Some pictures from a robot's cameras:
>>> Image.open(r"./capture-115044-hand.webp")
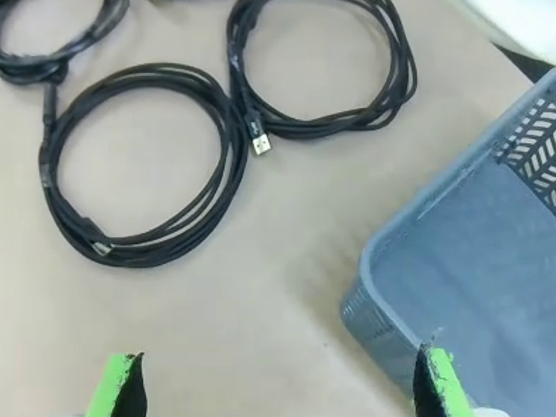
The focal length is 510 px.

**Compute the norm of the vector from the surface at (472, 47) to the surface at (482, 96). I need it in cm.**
5.7 cm

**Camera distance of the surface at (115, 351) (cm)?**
34.4 cm

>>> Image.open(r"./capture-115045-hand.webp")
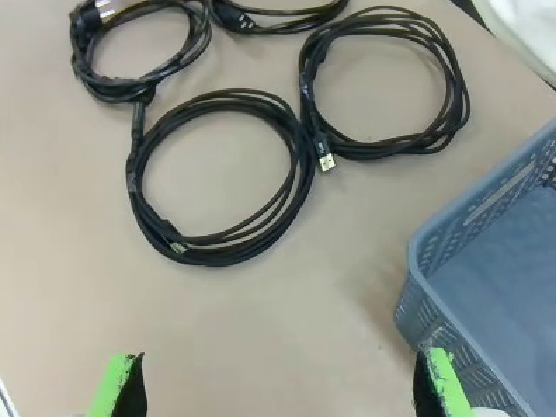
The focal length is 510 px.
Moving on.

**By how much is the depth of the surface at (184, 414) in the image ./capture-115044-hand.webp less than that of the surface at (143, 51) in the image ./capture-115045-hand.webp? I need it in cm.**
18.8 cm

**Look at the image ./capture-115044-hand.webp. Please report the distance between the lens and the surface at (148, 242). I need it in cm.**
36.0 cm

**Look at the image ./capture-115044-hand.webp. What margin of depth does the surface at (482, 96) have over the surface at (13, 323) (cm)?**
9.3 cm

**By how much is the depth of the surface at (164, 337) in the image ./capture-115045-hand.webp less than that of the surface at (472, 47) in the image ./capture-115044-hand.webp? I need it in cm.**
6.8 cm

